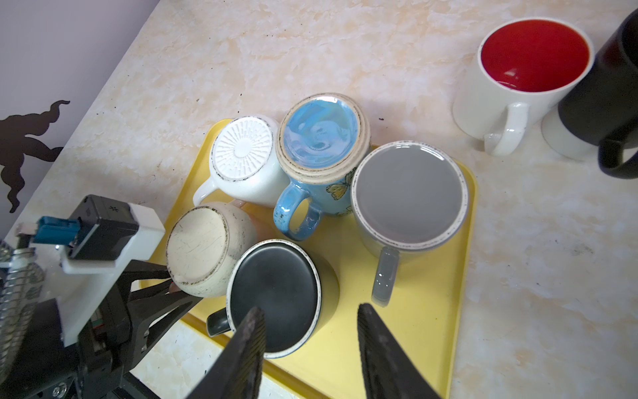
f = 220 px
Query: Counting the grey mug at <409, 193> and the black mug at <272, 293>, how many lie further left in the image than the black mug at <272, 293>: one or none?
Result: none
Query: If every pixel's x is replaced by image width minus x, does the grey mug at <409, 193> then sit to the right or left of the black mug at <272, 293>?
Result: left
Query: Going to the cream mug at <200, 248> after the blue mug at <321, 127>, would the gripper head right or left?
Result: left
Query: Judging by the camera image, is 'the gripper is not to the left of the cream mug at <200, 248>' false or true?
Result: true
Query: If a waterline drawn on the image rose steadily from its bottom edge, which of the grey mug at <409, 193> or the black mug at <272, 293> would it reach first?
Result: the black mug
